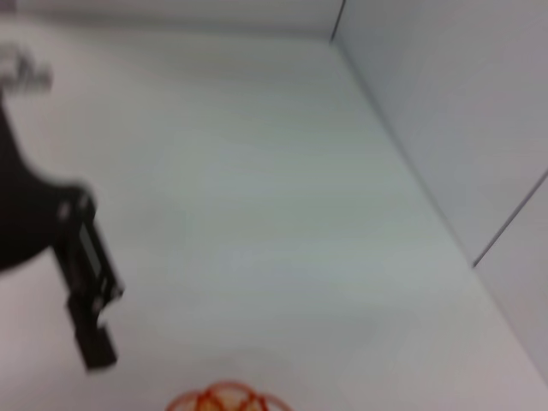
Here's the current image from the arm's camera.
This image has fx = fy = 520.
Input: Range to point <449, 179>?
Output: Close to 19.7 inches.
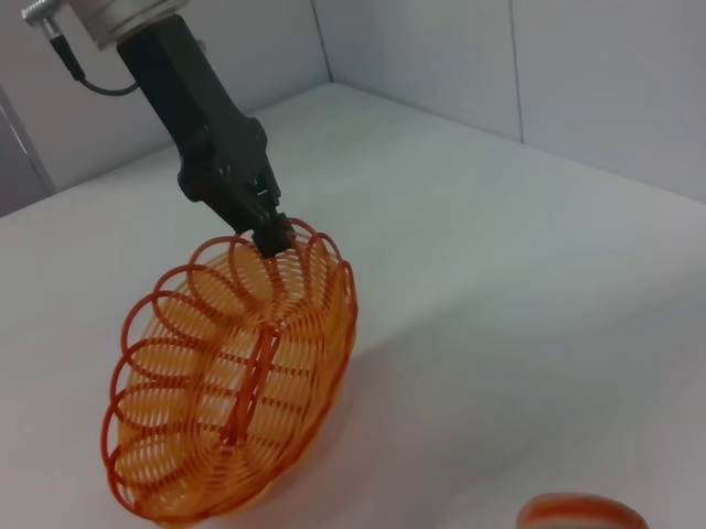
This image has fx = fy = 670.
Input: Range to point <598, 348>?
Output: Close to 15.6 inches.
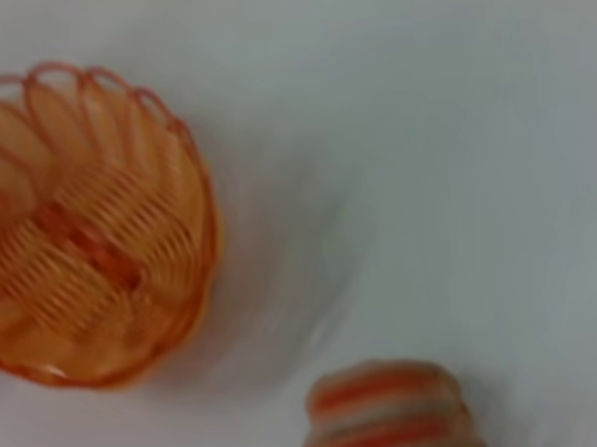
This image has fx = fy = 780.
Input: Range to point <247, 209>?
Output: Close to 14.0 inches.
